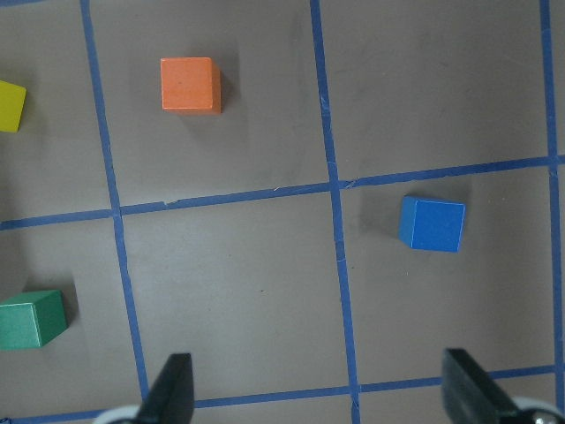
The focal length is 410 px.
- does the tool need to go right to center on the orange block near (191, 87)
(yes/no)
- no
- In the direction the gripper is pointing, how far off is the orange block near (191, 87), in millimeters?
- The forward distance from the fingertips along the tool axis to the orange block near (191, 87) is 251 millimeters.
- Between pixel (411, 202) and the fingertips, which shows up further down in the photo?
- The fingertips are further down in the photo.
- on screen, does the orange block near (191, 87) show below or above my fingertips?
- In the image, the orange block near (191, 87) is above the fingertips.
